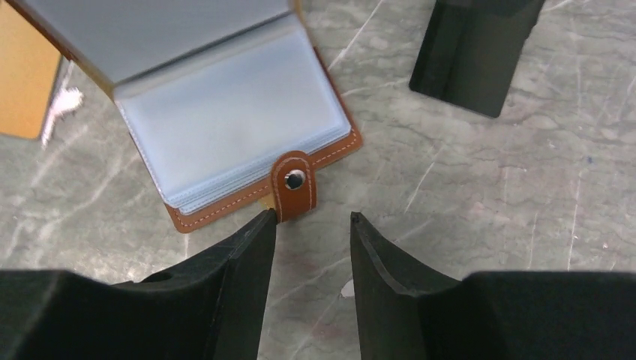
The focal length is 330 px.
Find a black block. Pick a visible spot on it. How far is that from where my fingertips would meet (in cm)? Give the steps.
Where the fingertips would meet: pixel (311, 219), depth ≈ 14.9 cm
Black block: pixel (477, 48), depth ≈ 17.9 cm
Ahead = object depth − fingertip depth = 17.9 − 14.9 = 3.0 cm
Right of the fingertips ≈ 9.1 cm
Down from the fingertips ≈ -9.1 cm
Total distance = √(ahead² + right² + down²) = √(3.0² + 9.1² + (-9.1)²) = 13.2 cm
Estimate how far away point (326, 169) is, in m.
0.173
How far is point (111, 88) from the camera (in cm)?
15.1
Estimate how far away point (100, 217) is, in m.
0.164
